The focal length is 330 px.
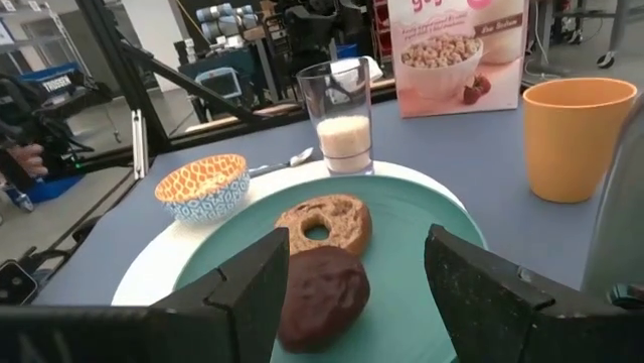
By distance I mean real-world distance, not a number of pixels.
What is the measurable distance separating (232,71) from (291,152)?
2238mm

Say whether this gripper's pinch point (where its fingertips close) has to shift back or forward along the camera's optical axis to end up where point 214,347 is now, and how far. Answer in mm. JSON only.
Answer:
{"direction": "back", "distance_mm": 57}

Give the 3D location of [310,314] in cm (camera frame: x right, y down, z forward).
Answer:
(-0.8, 7.8, 19.3)

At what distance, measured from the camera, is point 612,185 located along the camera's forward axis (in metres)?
0.14

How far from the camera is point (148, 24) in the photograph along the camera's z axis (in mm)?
4612

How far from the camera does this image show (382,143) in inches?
20.74

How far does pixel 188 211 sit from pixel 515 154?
1.364ft

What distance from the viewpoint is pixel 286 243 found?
0.324 feet

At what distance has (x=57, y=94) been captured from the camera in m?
0.76

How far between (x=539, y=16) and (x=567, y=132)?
3767 millimetres

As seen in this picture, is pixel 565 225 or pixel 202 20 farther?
pixel 202 20

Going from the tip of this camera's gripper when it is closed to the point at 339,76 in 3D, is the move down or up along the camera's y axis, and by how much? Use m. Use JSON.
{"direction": "up", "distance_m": 0.132}

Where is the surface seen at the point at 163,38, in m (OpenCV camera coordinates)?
(-2.340, -2.102, 4.711)

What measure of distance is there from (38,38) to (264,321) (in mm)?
4885

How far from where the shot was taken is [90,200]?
285.9cm

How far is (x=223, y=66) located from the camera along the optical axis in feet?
8.36

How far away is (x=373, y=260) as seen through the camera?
0.940 ft

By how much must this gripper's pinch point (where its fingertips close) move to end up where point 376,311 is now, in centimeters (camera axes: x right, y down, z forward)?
(3.0, 7.9, 13.6)

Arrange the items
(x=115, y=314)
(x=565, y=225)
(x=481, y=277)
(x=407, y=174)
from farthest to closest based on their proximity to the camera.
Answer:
(x=407, y=174) → (x=565, y=225) → (x=481, y=277) → (x=115, y=314)

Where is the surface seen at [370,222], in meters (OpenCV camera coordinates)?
(0.045, 0.038, 0.309)

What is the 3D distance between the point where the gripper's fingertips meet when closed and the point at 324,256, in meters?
0.12

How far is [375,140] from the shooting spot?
54.4cm

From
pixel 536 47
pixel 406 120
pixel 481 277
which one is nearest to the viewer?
pixel 481 277

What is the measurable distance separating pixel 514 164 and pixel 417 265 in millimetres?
224

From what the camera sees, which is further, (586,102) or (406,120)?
(406,120)

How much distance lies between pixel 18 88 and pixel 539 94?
80.9cm
